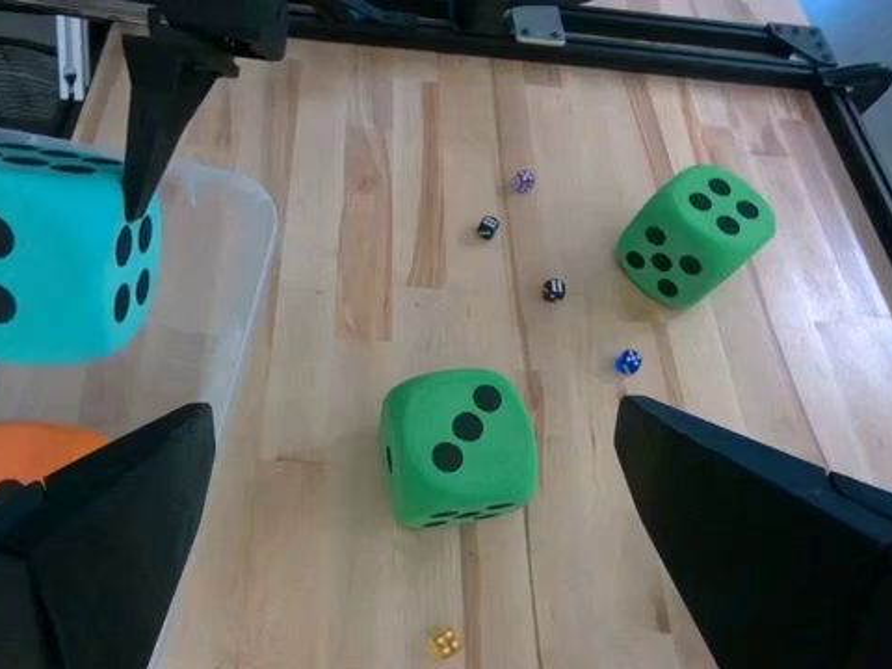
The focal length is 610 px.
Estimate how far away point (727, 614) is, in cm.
8.0
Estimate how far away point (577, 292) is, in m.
0.486
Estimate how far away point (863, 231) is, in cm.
55.0
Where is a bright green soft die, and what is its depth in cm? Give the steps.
Location: (703, 223)
Edges: (657, 194), (730, 274)
Size in pixels = √((730 − 657)² + (274 − 194)²) = 108 px
Physical size ≈ 7.7 cm
Distance from the camera = focal length × physical size / size in pixels = 610 × 7.7 / 108 = 43.5 cm
